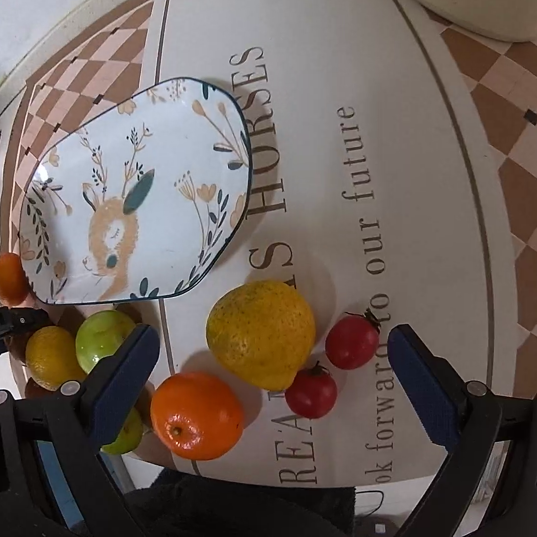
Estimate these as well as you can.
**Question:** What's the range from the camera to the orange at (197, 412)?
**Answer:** Approx. 14.7 centimetres.

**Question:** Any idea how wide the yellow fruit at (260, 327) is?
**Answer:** Approx. 5.4 centimetres.

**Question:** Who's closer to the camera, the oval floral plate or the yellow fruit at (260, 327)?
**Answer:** The yellow fruit.

